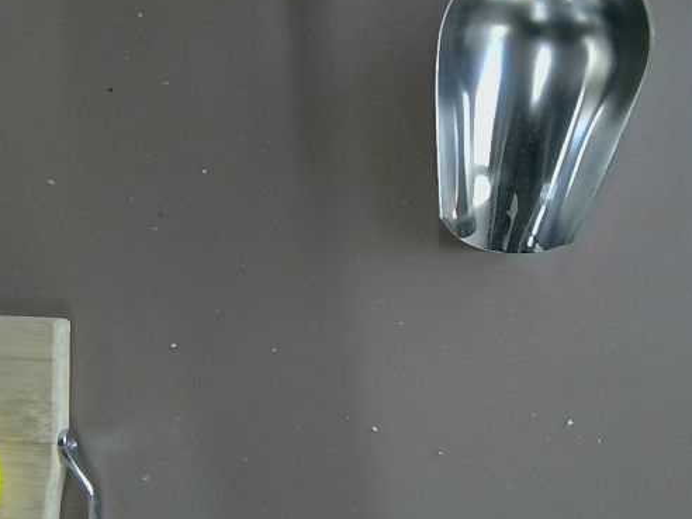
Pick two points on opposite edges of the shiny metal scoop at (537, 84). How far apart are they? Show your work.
Real size ≈ 9.4 cm
Endpoints: (438, 59), (632, 108)
Size in the image = √((632 − 438)² + (108 − 59)²) = 200 px
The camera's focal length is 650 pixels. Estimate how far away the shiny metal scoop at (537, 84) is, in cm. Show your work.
Depth = focal length × real size / size in the image = 650 × 9.4 / 200 = 30.6 cm
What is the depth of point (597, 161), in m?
0.31
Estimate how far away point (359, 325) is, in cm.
34.8
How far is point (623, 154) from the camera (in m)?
0.34
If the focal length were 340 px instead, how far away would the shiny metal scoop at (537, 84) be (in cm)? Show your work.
Depth = focal length × real size / size in the image = 340 × 9.4 / 200 = 16.0 cm
